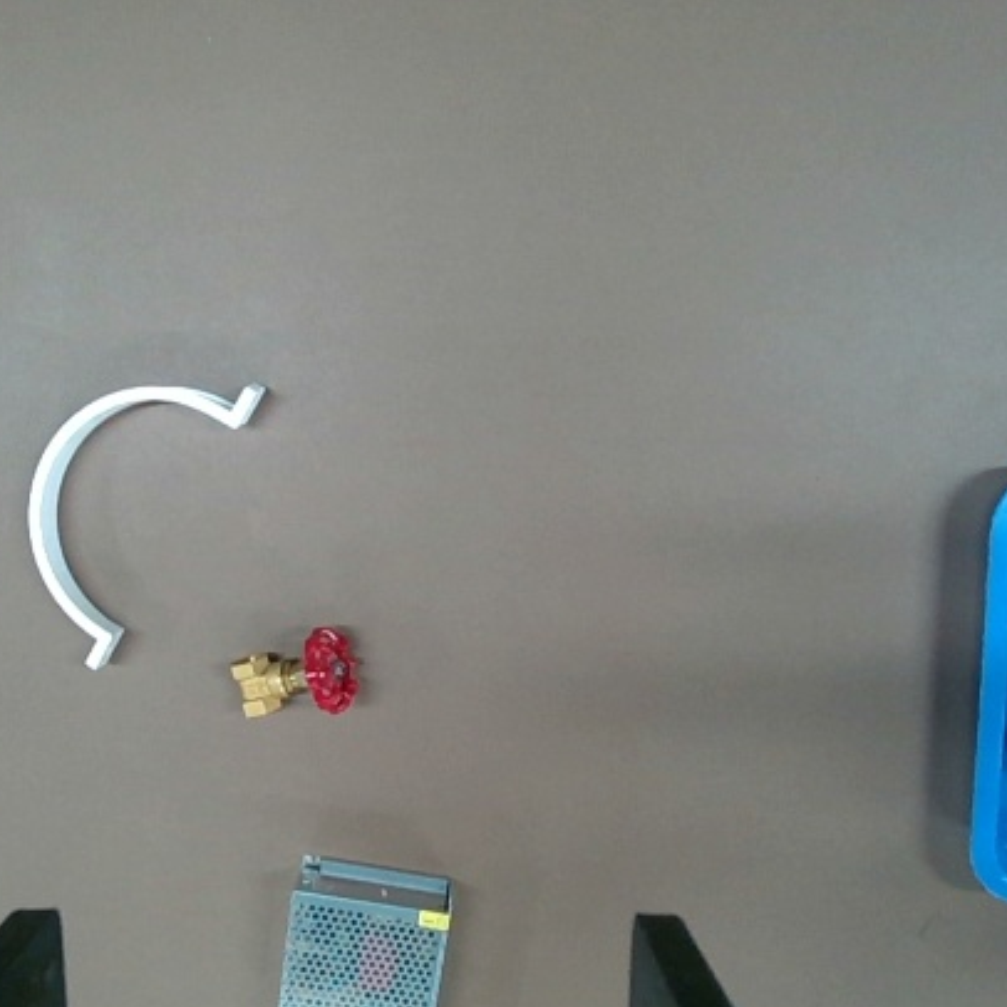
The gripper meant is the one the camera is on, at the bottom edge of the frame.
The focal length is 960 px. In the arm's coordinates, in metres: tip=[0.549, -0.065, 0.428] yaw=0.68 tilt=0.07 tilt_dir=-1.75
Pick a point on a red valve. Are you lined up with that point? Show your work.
Red valve: pixel (331, 656)
Where the gripper would land: (429, 609)
Offset right in the picture ~ -0.057 m
Offset up in the picture ~ -0.022 m
Picture right, in the arm's axes = (cos(yaw), sin(yaw)) = (cos(0.68), sin(0.68)) = (0.778, 0.629)
Picture up, in the arm's axes = (-sin(yaw), cos(yaw)) = (-0.629, 0.778)
Move = offset right * picture right + offset up * picture up = -0.057 * (0.778, 0.629) + (-0.022) * (-0.629, 0.778) = (-0.031, -0.053) m
New position = tip + move = (0.549, -0.065) + (-0.031, -0.053) = (0.518, -0.118) m
Distance to move = sqrt((-0.031)**2 + (-0.053)**2) = 0.061 m
Lined up (within 0.02 m)? 0.061 >= 0.02, so no
